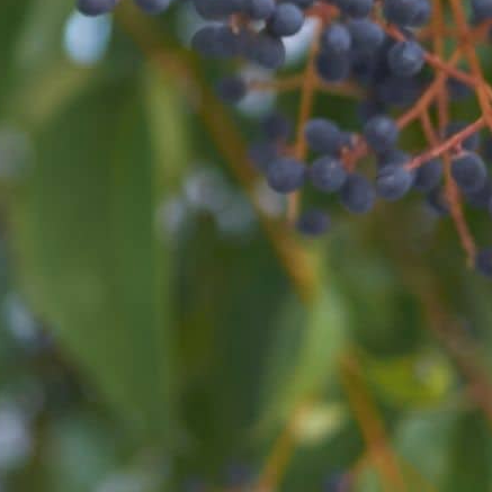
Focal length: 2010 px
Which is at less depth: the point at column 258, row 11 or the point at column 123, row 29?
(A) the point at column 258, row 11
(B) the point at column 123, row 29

A

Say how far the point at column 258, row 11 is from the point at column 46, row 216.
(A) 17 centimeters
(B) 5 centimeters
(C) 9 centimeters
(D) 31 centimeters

A

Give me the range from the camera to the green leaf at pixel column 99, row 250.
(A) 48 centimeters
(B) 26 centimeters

A

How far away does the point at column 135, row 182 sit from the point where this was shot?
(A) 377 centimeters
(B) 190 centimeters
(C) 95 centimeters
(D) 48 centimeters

D

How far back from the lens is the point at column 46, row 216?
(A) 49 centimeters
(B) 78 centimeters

A

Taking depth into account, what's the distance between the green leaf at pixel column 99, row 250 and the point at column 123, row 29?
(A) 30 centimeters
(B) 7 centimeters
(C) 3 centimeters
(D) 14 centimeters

B

